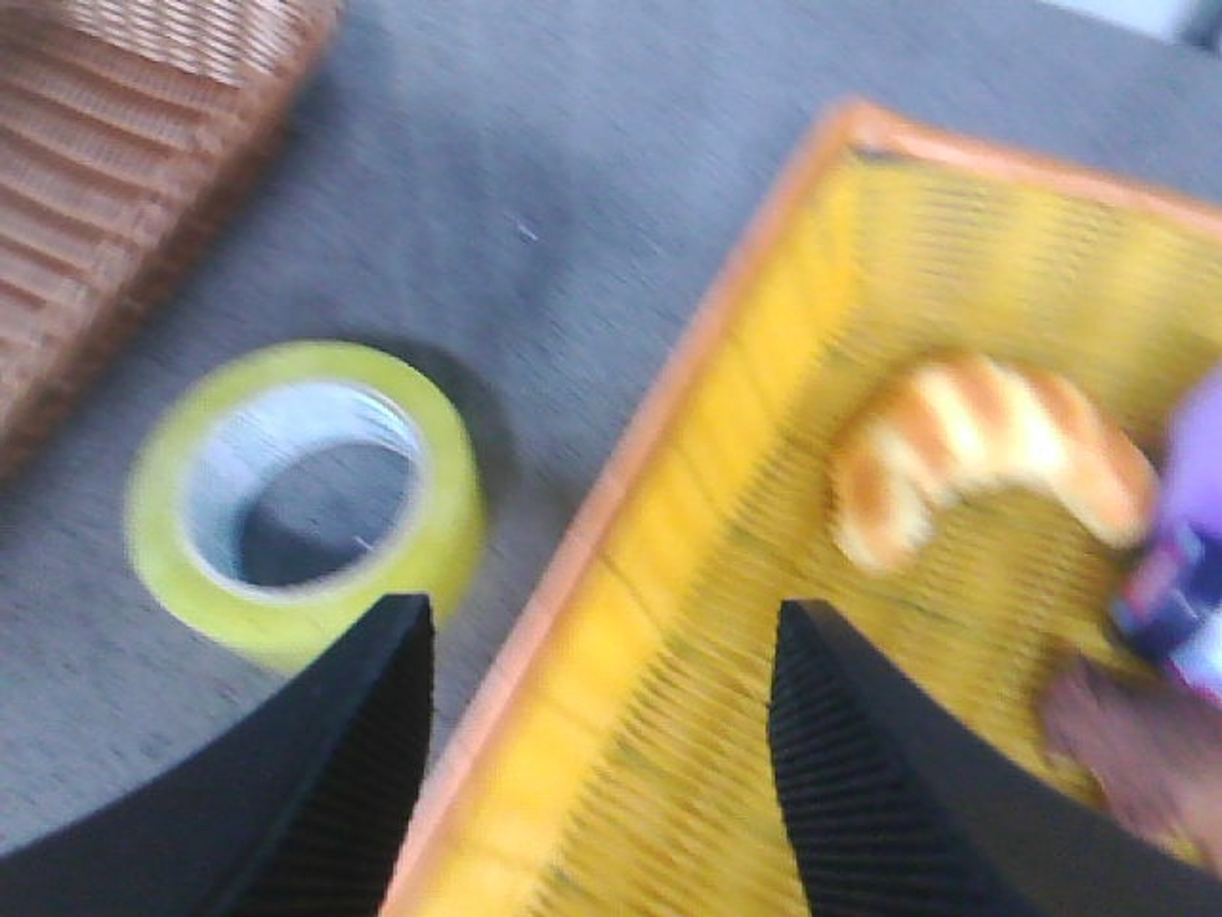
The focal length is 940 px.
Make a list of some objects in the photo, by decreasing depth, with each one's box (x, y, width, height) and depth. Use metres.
- brown woven basket: [0, 0, 342, 478], 0.408 m
- toy croissant: [831, 353, 326, 220], 0.326 m
- yellow-green tape roll: [126, 342, 357, 330], 0.323 m
- yellow box: [384, 103, 838, 814], 0.313 m
- purple bottle: [1111, 367, 111, 338], 0.300 m
- brown plush toy: [1043, 657, 179, 216], 0.293 m

